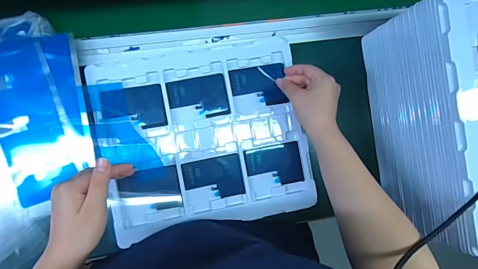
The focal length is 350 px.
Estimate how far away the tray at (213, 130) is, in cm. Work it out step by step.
Opposite edges: (95, 153), (295, 117)
True size ≈ 31.8 cm
Size in pixels = √((295 - 95)² + (153 - 117)²) = 203 px
Distance from the camera = focal length · true size / size in pixels = 350 · 31.8 / 203 = 54.8 cm
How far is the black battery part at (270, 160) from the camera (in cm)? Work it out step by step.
Opposite edges: (246, 170), (301, 160)
True size ≈ 9.0 cm
Size in pixels = √((301 - 246)² + (170 - 160)²) = 56 px
Distance from the camera = focal length · true size / size in pixels = 350 · 9.0 / 56 = 56.2 cm
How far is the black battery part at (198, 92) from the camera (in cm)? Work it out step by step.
Opposite edges: (168, 102), (227, 92)
True size ≈ 9.4 cm
Size in pixels = √((227 - 168)² + (102 - 92)²) = 60 px
Distance from the camera = focal length · true size / size in pixels = 350 · 9.4 / 60 = 54.8 cm
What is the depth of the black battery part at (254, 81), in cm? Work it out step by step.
Opposite edges: (230, 83), (284, 75)
True size ≈ 8.8 cm
Size in pixels = √((284 - 230)² + (83 - 75)²) = 55 px
Distance from the camera = focal length · true size / size in pixels = 350 · 8.8 / 55 = 56.0 cm
